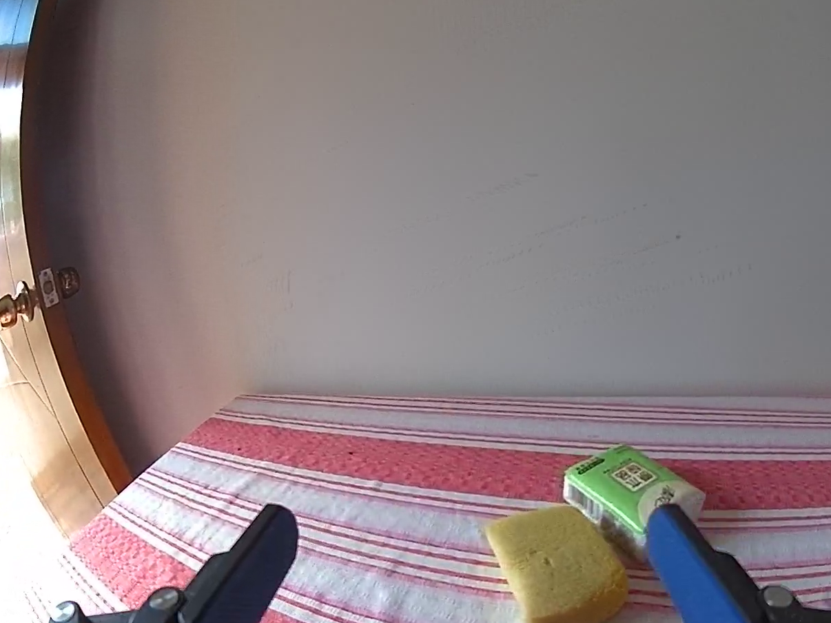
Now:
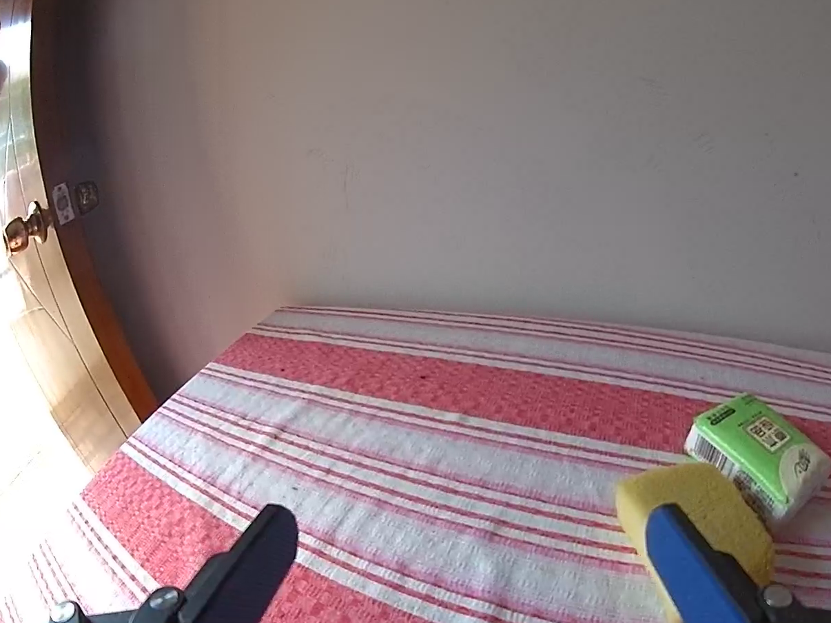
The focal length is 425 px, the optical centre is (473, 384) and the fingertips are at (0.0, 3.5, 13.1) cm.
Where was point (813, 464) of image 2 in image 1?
[677, 498]
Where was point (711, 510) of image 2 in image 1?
[565, 542]
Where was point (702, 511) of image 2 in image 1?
[556, 544]
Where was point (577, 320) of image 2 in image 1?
[486, 396]
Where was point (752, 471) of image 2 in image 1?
[613, 509]
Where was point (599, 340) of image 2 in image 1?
[502, 412]
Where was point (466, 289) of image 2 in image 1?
[392, 376]
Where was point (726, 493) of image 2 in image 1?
[581, 529]
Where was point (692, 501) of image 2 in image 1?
[549, 536]
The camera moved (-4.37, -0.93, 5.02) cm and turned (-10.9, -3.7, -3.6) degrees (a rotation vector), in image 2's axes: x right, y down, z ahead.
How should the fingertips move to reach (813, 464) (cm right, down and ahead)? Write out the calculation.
Match in image 1: (677, 498)
Lens distortion: too large to triangulate
Estimated depth ≈ 14.5 cm
Right of the camera ≈ 15.5 cm
Down from the camera ≈ 3.7 cm
Offset = (right, down, depth) − fingertips = (15.5, 3.7, 14.5) − (0.0, 3.5, 13.1) = (15.5, 0.2, 1.4) cm
If I closed now, would that point be between the fingertips? no
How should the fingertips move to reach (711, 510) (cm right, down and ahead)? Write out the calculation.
Match in image 1: (565, 542)
Lens distortion: too large to triangulate
Estimated depth ≈ 14.1 cm
Right of the camera ≈ 9.2 cm
Down from the camera ≈ 4.9 cm
Offset = (right, down, depth) − fingertips = (9.2, 4.9, 14.1) − (0.0, 3.5, 13.1) = (9.2, 1.4, 1.0) cm
If I closed now, would that point be between the fingertips? no
